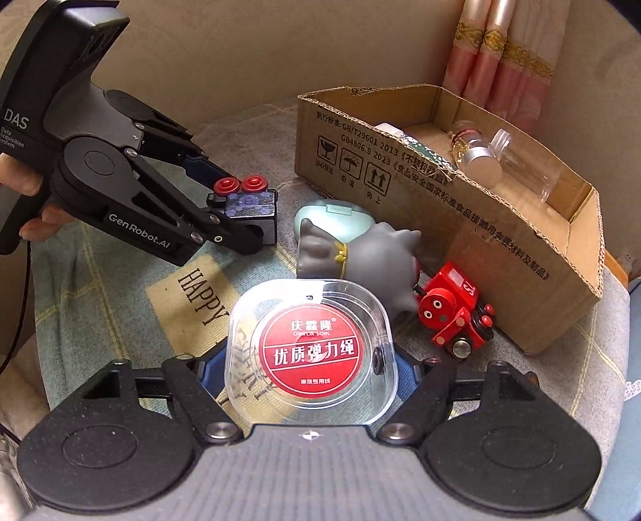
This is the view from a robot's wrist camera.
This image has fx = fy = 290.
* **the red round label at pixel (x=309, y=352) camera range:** 4.4 inches.
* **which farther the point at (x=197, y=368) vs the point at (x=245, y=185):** The point at (x=245, y=185).
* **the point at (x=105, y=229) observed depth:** 4.4 inches.
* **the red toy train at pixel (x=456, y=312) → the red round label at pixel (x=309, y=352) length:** 3.5 inches.
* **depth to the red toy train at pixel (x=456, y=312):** 5.9 inches.
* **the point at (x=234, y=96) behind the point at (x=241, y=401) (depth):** 9.4 inches.
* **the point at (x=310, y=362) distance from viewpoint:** 4.3 inches.
